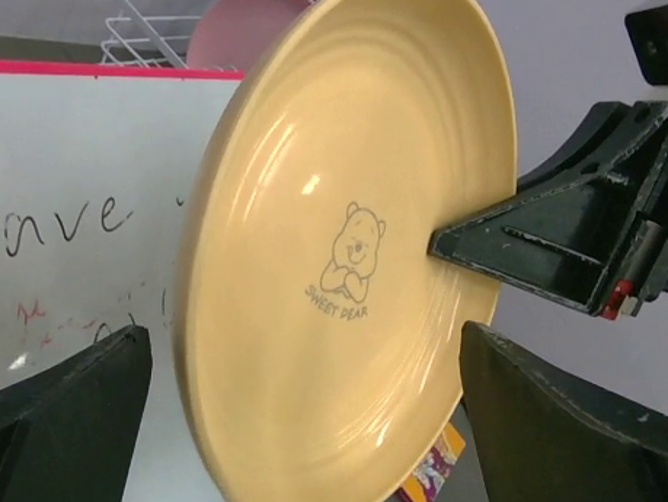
Of pixel 399,376 and pixel 558,85, which has the smaller depth?
Answer: pixel 399,376
I'd like the distance from the camera to pixel 64,368. (Unit: centimeters) Round it.
Answer: approximately 11 centimetres
closest to cam between pixel 223,237 and pixel 53,104?
Answer: pixel 223,237
Where along the depth axis is pixel 645,21, counting from the camera? (Unit: centimeters) Round it.
Answer: approximately 28 centimetres
Find the distance between pixel 467,77 and the camera. (Unit: centimeters) Round it.
Answer: approximately 24 centimetres
